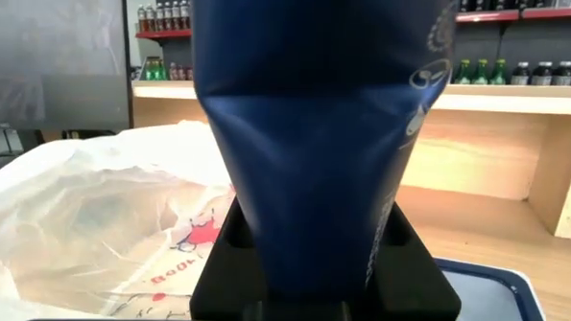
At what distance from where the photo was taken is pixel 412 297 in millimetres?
65

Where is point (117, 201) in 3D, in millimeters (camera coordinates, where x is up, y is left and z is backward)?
(-54, 221, -413)

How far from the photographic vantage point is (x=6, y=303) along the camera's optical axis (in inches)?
9.37

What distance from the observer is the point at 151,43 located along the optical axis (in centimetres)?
239.8

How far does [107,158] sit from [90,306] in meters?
0.16

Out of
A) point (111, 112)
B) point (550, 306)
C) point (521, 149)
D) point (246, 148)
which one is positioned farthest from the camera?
point (111, 112)

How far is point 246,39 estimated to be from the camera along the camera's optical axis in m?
0.04

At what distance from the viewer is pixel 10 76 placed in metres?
0.58

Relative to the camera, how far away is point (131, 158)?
0.40 meters

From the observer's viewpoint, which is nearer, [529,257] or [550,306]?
[550,306]

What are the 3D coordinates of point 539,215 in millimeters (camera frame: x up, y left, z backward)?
(-77, -357, -444)

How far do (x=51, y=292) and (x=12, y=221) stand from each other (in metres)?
0.08

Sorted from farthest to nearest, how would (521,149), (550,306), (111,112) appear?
(111,112)
(521,149)
(550,306)

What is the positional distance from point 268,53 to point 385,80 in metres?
0.02

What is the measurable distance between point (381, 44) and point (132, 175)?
426mm

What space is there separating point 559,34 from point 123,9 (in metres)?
2.02

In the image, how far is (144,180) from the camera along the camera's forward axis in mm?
423

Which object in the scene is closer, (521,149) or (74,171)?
(74,171)

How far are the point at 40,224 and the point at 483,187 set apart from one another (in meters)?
0.59

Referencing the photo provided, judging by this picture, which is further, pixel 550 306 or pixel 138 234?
pixel 138 234

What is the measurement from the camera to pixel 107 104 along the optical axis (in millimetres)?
588

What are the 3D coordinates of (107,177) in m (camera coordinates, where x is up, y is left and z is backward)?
(-0.021, 0.220, -0.388)

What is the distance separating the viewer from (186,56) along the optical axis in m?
2.23
